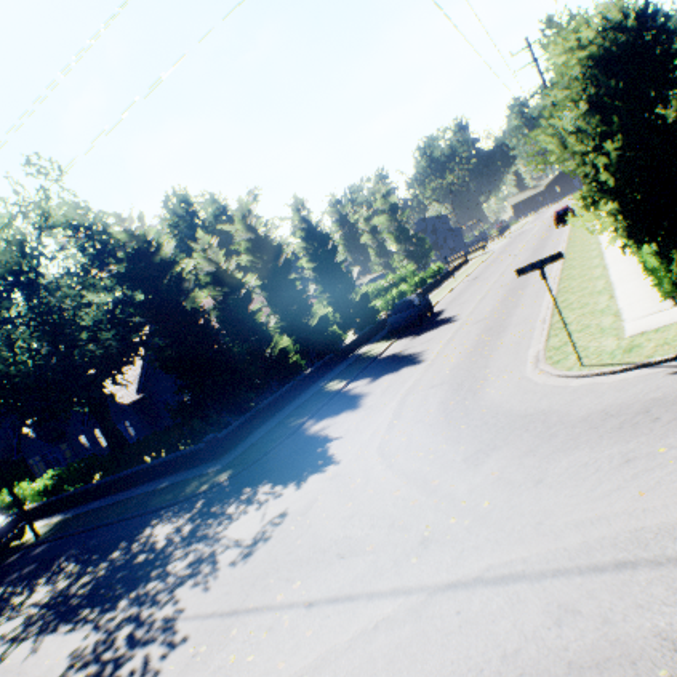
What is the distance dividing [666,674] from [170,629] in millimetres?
7308

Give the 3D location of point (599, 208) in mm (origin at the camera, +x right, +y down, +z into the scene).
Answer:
(4813, -2370, 9471)

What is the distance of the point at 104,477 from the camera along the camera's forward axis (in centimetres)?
2469

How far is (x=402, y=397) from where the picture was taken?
15814mm

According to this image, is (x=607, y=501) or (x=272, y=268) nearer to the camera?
(x=607, y=501)

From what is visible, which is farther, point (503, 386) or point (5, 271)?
point (5, 271)

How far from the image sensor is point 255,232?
28853mm

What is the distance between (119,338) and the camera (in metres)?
23.3

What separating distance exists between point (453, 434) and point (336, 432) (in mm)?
5299

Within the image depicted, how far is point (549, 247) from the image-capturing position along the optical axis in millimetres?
37639

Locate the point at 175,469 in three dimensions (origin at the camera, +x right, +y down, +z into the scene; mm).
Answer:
(-6628, 5375, 20731)

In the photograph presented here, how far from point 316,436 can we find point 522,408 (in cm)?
754

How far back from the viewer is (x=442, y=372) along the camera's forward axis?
1660 cm

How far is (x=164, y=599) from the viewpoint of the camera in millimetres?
9629

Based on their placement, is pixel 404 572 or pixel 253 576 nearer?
pixel 404 572

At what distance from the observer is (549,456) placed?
801cm

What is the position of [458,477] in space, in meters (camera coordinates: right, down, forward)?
(2.09, 2.43, 8.79)

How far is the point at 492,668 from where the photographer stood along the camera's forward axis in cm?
470

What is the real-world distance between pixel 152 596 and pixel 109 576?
10.1 ft

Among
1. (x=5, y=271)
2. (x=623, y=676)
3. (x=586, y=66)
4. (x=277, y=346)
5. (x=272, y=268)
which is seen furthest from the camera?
(x=272, y=268)

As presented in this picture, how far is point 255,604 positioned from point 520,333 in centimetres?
1222

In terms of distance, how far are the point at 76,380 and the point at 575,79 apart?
20734 millimetres

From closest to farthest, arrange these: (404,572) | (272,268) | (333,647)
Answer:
1. (333,647)
2. (404,572)
3. (272,268)
